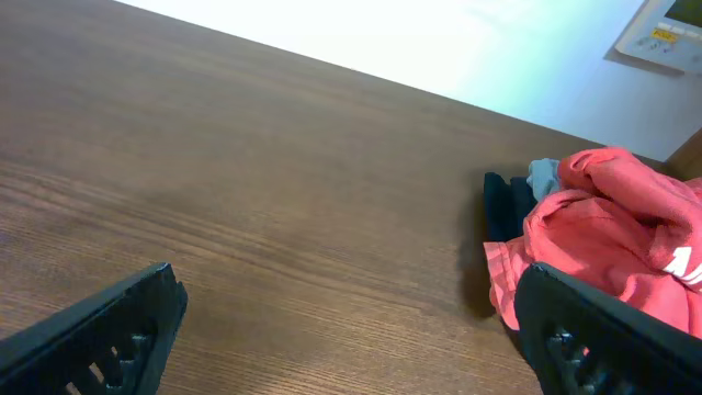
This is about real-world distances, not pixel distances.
The straight-line distance between the point at x=527, y=79 and the point at x=373, y=181 is 35.3 centimetres.
The camera depth at the point at x=636, y=179 is 26.2 centimetres.
The z-distance from the camera to the point at x=362, y=135 is 45.5 centimetres.
From the viewpoint of this photo, the point at x=462, y=82 is 58.1 centimetres away.
The Euclidean distance from the point at x=362, y=135 to the point at x=161, y=119 measures 23.2 centimetres.
